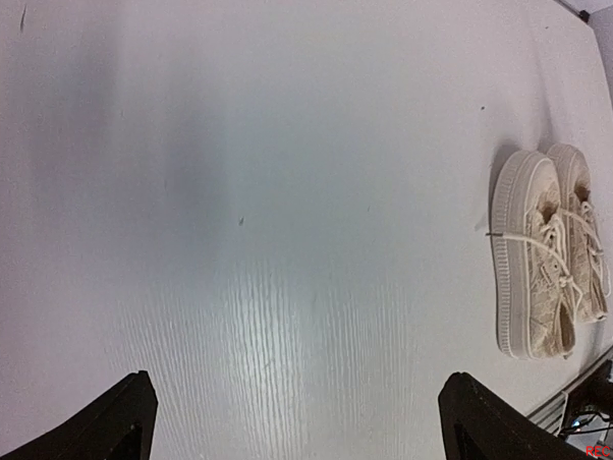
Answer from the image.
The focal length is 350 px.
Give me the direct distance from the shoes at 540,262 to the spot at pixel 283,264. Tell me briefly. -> About 276 millimeters.
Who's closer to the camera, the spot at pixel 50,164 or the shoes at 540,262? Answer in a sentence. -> The closer one is the spot at pixel 50,164.
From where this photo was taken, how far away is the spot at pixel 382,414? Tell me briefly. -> 310 millimeters or so.
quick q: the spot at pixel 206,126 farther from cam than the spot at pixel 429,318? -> No
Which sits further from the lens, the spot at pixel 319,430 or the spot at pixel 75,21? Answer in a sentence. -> The spot at pixel 319,430 is farther.
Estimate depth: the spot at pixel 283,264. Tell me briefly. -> About 269 millimeters from the camera.
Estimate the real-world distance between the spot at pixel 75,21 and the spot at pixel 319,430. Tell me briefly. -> Estimated: 414 millimeters.
